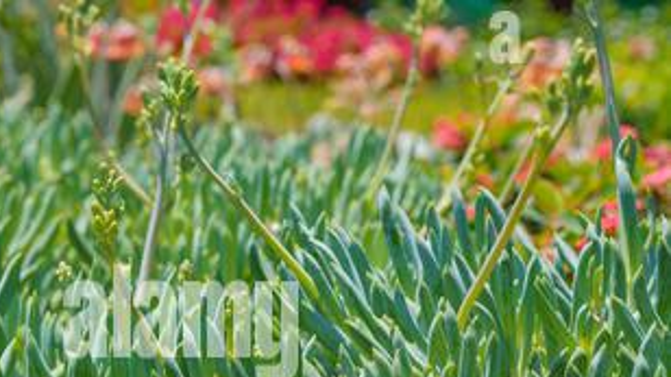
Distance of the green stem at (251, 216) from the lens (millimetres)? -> 1171 mm.
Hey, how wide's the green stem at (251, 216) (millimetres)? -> 6 mm.
